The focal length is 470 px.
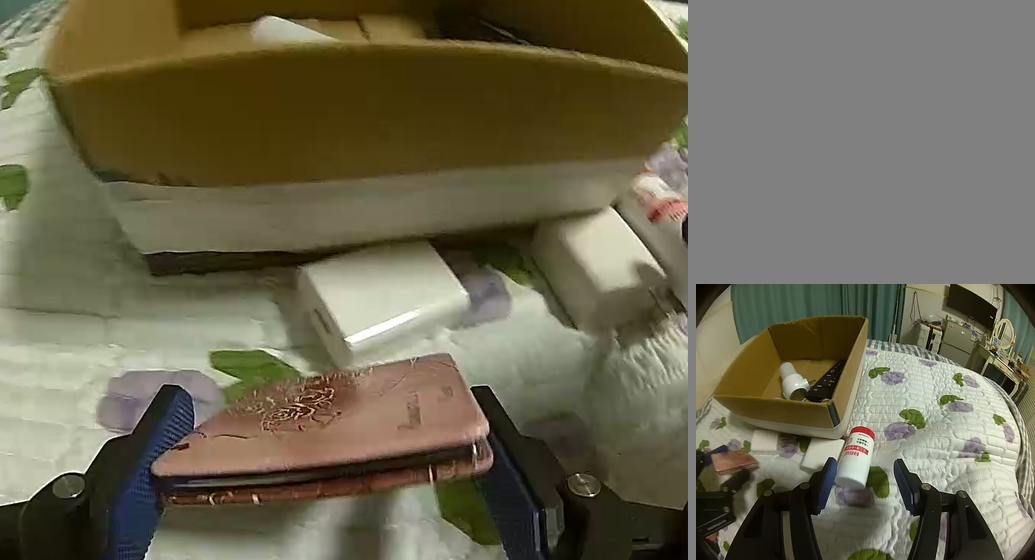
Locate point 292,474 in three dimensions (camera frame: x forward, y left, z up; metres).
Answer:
(0.080, 0.009, -0.036)

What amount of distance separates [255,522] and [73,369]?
0.085 meters

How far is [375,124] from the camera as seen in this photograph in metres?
0.118

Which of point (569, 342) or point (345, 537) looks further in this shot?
point (569, 342)

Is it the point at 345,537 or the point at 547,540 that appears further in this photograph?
the point at 345,537

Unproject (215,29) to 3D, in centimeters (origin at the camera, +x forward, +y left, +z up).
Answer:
(25.6, 8.0, 15.8)

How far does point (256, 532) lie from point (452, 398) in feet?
0.245

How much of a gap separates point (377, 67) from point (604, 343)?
0.148 metres

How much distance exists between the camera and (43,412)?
0.131 meters

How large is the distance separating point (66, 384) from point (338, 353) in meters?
0.099

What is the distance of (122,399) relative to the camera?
14.2 centimetres

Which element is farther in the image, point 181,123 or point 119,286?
point 119,286

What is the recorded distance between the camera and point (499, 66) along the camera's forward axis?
10.6cm

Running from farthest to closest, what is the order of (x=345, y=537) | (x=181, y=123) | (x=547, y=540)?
(x=345, y=537) > (x=181, y=123) > (x=547, y=540)

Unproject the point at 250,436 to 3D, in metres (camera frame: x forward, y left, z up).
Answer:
(0.094, 0.020, -0.033)

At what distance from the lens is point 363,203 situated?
0.484 feet

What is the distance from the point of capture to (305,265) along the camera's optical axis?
0.167 m

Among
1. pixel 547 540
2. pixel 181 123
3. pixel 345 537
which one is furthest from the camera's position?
pixel 345 537

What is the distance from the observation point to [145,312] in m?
0.168

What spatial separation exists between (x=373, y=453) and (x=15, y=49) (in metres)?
0.384

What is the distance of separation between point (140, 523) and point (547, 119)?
14.7 centimetres

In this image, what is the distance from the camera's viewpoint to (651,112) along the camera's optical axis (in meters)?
0.129

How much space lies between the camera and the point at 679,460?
13.8 centimetres
